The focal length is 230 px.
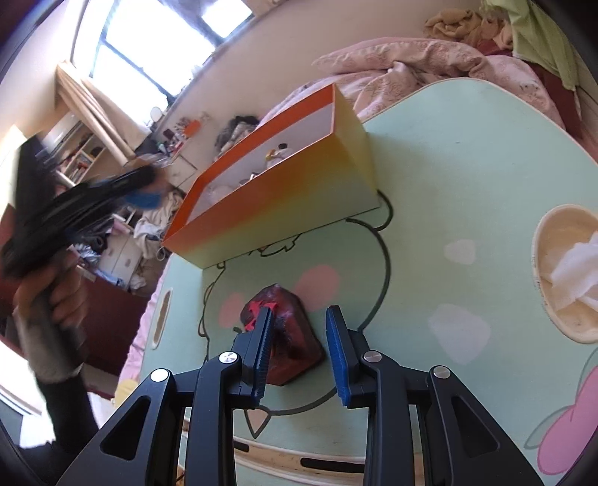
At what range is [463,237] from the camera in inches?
4.25

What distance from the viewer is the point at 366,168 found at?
159 mm

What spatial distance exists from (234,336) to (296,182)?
136 millimetres

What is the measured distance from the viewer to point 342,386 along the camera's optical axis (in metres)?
0.070

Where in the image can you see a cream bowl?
(568, 329)

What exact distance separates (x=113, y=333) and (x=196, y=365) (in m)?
1.757

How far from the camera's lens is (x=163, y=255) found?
1590 mm

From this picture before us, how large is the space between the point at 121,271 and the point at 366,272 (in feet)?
7.194

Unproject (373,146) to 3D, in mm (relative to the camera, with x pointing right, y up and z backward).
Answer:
(73, 107, -203)

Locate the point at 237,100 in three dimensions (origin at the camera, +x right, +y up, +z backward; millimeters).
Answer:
(-401, 1003, -1223)

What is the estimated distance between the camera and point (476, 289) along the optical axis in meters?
0.091

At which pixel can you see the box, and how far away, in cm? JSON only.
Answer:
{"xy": [280, 209], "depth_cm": 18.1}

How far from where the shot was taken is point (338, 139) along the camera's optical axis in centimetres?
12.3

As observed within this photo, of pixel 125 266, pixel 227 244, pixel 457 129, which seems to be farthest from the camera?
pixel 125 266

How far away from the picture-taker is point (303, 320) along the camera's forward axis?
137 millimetres

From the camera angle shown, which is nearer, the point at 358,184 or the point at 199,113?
the point at 358,184

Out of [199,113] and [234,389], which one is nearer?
[234,389]

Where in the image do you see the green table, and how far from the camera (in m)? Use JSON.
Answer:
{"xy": [449, 168], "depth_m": 0.135}

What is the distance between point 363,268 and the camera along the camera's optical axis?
14.4cm

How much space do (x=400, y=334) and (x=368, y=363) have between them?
0.147 feet
